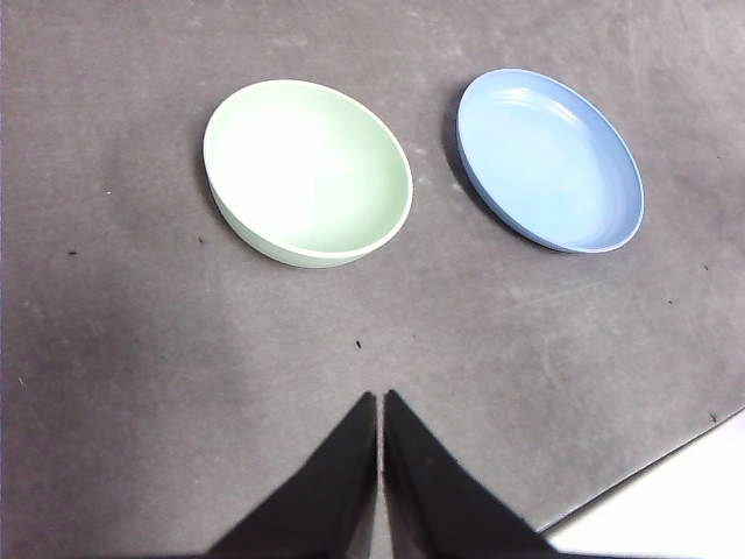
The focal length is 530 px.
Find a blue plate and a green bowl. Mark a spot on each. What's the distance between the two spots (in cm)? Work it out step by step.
Blue plate: at (550, 158), depth ~ 51.3 cm
Green bowl: at (309, 170), depth ~ 39.2 cm
Difference in the image plane ~ 22.0 cm
Depth difference = 51.3 - 39.2 = 12.1 cm
Total distance = sqrt(difference in the image plane**2 + depth difference**2) = sqrt(22.0**2 + 12.1**2) = 25.1 cm
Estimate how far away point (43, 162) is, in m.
0.330
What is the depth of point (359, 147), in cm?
38.7
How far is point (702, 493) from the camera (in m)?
0.417
